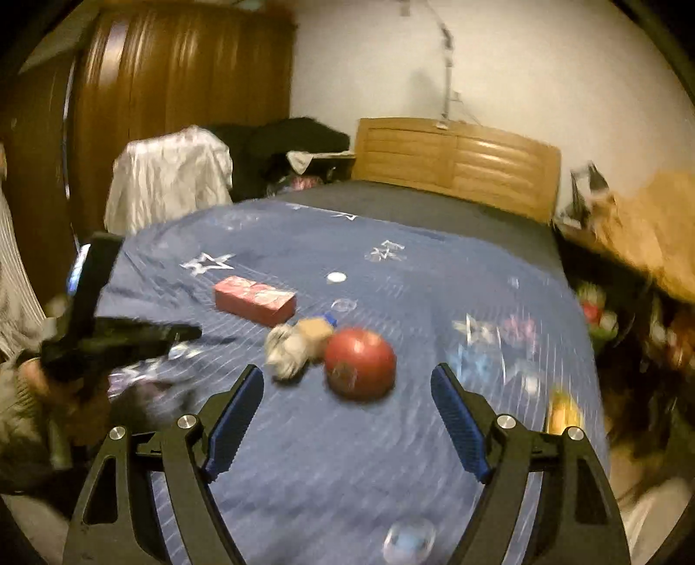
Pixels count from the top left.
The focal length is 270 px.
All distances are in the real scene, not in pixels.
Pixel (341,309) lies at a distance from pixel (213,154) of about 1.5m.
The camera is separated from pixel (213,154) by 1.3m.
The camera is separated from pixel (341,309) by 0.4m.
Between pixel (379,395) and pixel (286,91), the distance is 2.8m.
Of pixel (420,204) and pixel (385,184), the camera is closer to pixel (420,204).
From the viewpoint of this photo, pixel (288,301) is 0.4m away.
